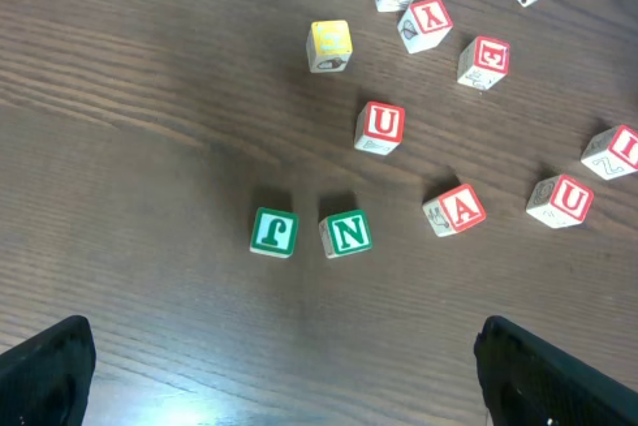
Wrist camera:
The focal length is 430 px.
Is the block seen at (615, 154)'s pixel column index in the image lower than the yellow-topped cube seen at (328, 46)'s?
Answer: no
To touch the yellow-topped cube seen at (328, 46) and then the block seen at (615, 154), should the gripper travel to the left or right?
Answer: right
